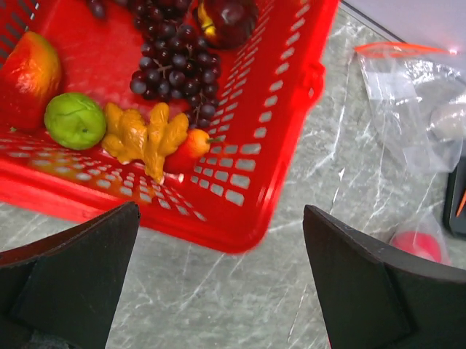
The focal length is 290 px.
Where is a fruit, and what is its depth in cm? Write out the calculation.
Location: (75, 119)
Opposite edges: (55, 141), (94, 101)
Size in the image = √((94 − 55)² + (141 − 101)²) = 56 px
Physical size ≈ 6.3 cm
Distance = focal length × physical size ÷ size in the image = 290 × 6.3 ÷ 56 = 32.6 cm
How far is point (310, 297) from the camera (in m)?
0.494
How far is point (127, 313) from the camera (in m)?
0.402
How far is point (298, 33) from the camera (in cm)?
26.0
